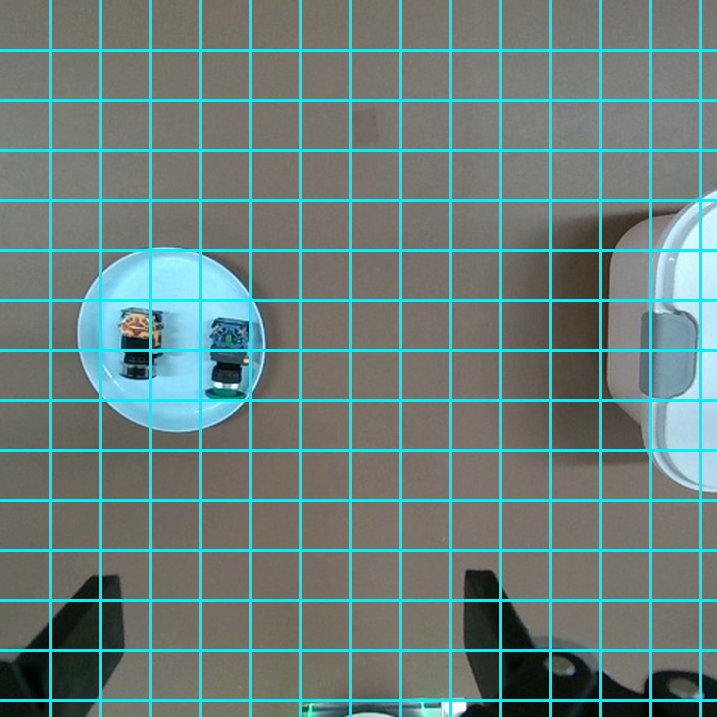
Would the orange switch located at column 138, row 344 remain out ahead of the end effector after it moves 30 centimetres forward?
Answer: yes
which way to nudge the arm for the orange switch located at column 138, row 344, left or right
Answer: left
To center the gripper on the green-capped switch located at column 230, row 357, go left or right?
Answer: left
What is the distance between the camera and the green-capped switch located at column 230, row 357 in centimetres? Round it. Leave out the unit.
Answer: 56
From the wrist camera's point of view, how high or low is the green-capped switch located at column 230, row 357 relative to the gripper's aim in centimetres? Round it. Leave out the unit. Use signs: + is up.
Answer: +3
